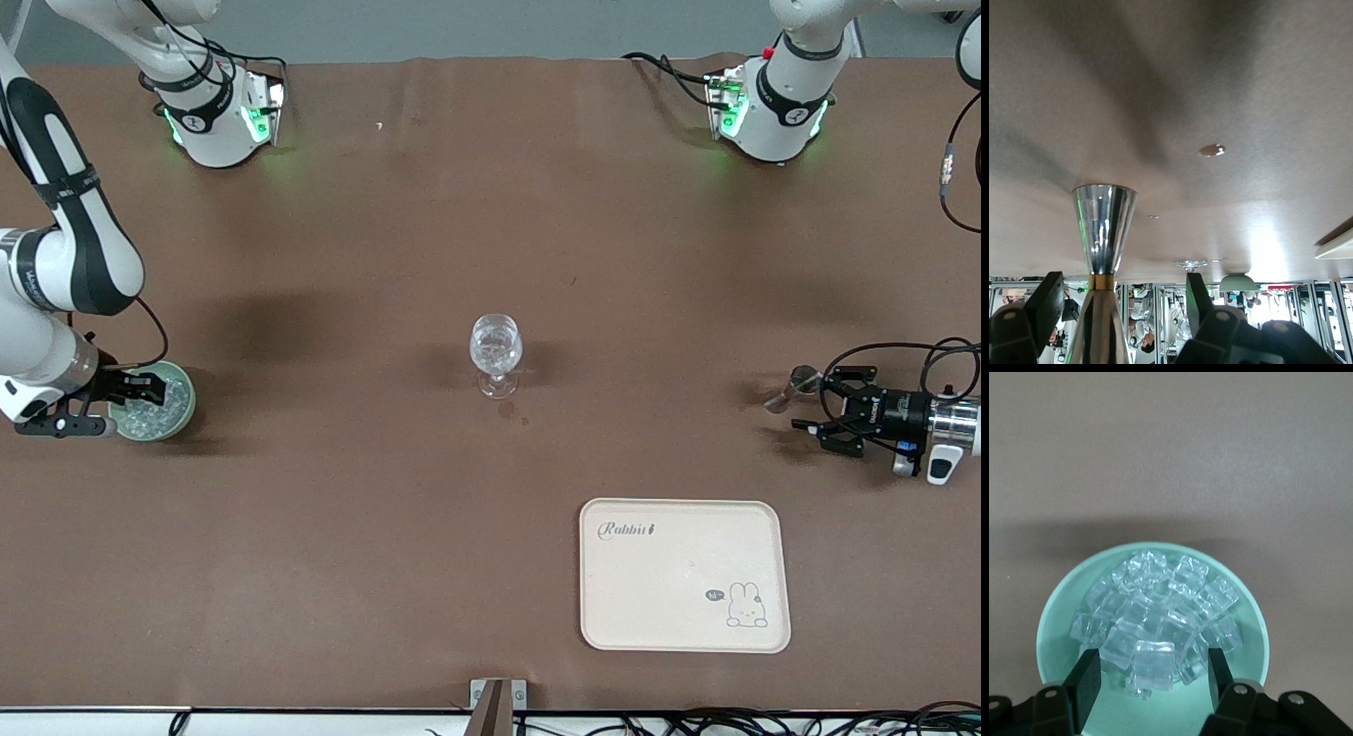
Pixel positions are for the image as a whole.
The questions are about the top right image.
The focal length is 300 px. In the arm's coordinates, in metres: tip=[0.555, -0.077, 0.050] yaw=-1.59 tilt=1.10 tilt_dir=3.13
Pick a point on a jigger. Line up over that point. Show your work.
Jigger: pixel (1103, 227)
Spot straight below the gripper: (1123, 296)
Error right in the image ~ -0.011 m
Error up in the image ~ 0.008 m
Image right, in the arm's axes = (cos(yaw), sin(yaw)) = (cos(-1.59), sin(-1.59)) = (-0.019, -1.000)
Image up, in the arm's axes = (-sin(yaw), cos(yaw)) = (1.000, -0.019)
Move = error right * image right + error up * image up = -0.011 * (-0.019, -1.000) + 0.008 * (1.000, -0.019) = (0.008, 0.011) m
Goal = tip + move = (0.555, -0.077) + (0.008, 0.011) = (0.563, -0.066) m
Length of the move = sqrt(0.008**2 + 0.011**2) = 0.014 m
Already lined up (within 0.02 m)? 0.014 < 0.02, so yes
